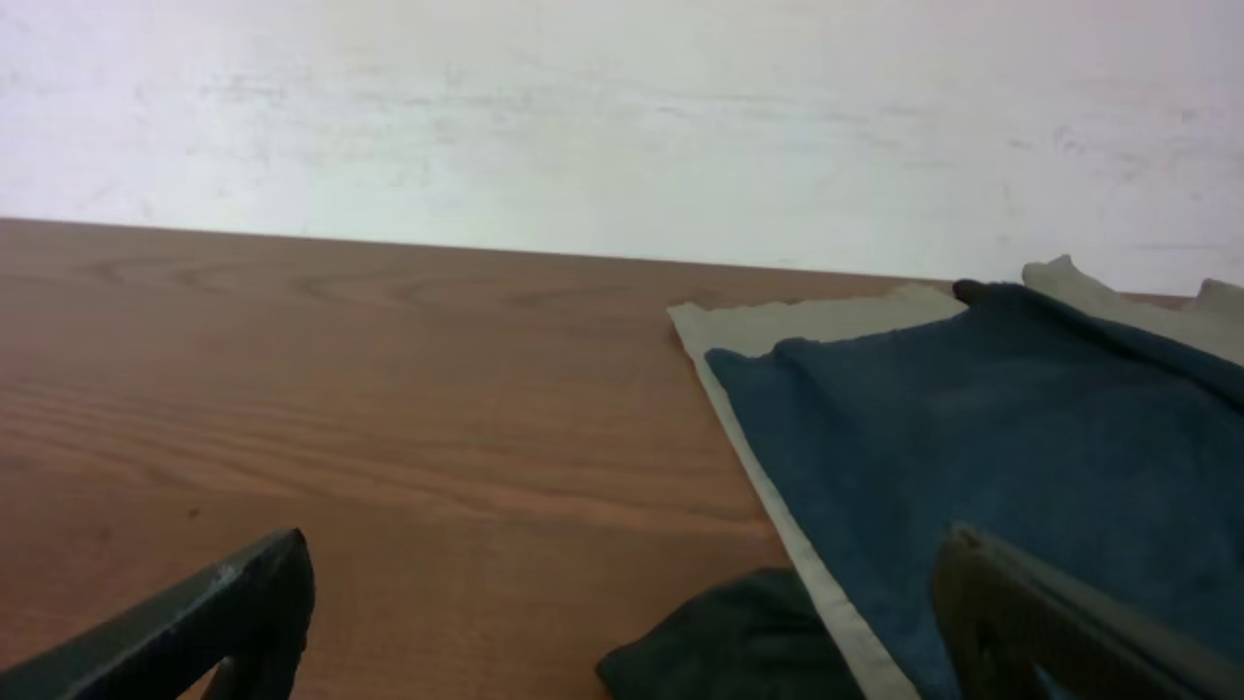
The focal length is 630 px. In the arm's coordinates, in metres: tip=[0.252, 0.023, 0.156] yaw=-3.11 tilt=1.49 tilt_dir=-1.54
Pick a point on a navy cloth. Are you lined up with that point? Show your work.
Navy cloth: at (1021, 419)
Going straight down, the gripper lands: below the image
Gap right in the image ≈ 0.228 m
Gap up in the image ≈ 0.227 m
Image right, in the arm's axes = (cos(yaw), sin(yaw)) = (cos(-3.11), sin(-3.11)) = (-1.000, -0.032)
Image up, in the arm's axes = (-sin(yaw), cos(yaw)) = (0.032, -1.000)
Move = gap right · image right + gap up · image up = 0.228 · (-1.000, -0.032) + 0.227 · (0.032, -1.000) = (-0.221, -0.234) m
New position = tip + move = (0.252, 0.023) + (-0.221, -0.234) = (0.031, -0.211) m
Length of the move = √((-0.221)² + (-0.234)²) = 0.322 m
Lined up (within 0.02 m)? 0.322 ≥ 0.02, so no
